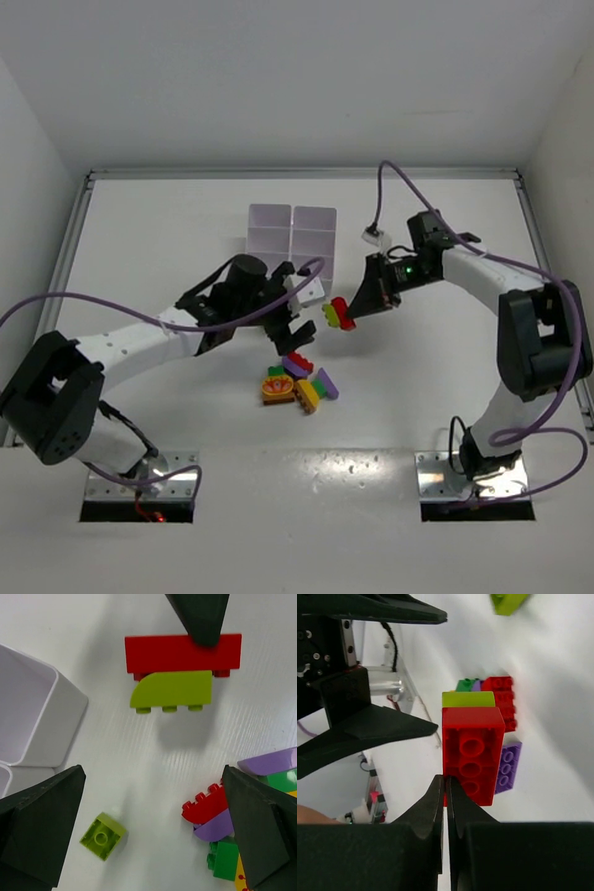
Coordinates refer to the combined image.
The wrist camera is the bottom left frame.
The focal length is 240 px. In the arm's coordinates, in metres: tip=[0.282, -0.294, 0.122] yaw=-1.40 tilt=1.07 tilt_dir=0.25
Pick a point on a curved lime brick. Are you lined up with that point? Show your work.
Curved lime brick: pixel (172, 690)
Spot straight below the gripper: (172, 779)
Offset right in the image ≈ 0.015 m
Offset up in the image ≈ 0.045 m
Image right, in the arm's axes = (cos(yaw), sin(yaw)) = (cos(-1.40), sin(-1.40)) = (0.170, -0.985)
Image up, in the arm's axes = (-sin(yaw), cos(yaw)) = (0.985, 0.170)
Move = offset right × image right + offset up × image up = 0.015 × (0.170, -0.985) + 0.045 × (0.985, 0.170) = (0.047, -0.007) m
New position = tip + move = (0.282, -0.294) + (0.047, -0.007) = (0.329, -0.301) m
Length of the move = √(0.047² + (-0.007)²) = 0.048 m
Lined up (within 0.02 m)? 0.048 ≥ 0.02, so no
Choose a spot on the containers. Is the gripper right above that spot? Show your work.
Containers: pixel (55, 709)
Spot straight below the gripper: (172, 779)
Offset right in the image ≈ -0.102 m
Offset up in the image ≈ 0.065 m
Image right, in the arm's axes = (cos(yaw), sin(yaw)) = (cos(-1.40), sin(-1.40)) = (0.170, -0.985)
Image up, in the arm's axes = (-sin(yaw), cos(yaw)) = (0.985, 0.170)
Move = offset right × image right + offset up × image up = -0.102 × (0.170, -0.985) + 0.065 × (0.985, 0.170) = (0.047, 0.112) m
New position = tip + move = (0.282, -0.294) + (0.047, 0.112) = (0.329, -0.182) m
Length of the move = √(0.047² + 0.112²) = 0.121 m
Lined up (within 0.02 m)? 0.121 ≥ 0.02, so no
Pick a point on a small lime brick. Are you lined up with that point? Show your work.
Small lime brick: pixel (103, 835)
Spot straight below the gripper: (172, 779)
Offset right in the image ≈ -0.068 m
Offset up in the image ≈ -0.055 m
Image right, in the arm's axes = (cos(yaw), sin(yaw)) = (cos(-1.40), sin(-1.40)) = (0.170, -0.985)
Image up, in the arm's axes = (-sin(yaw), cos(yaw)) = (0.985, 0.170)
Move = offset right × image right + offset up × image up = -0.068 × (0.170, -0.985) + (-0.055) × (0.985, 0.170) = (-0.066, 0.058) m
New position = tip + move = (0.282, -0.294) + (-0.066, 0.058) = (0.216, -0.236) m
Length of the move = √((-0.066)² + 0.058²) = 0.088 m
Lined up (within 0.02 m)? 0.088 ≥ 0.02, so no
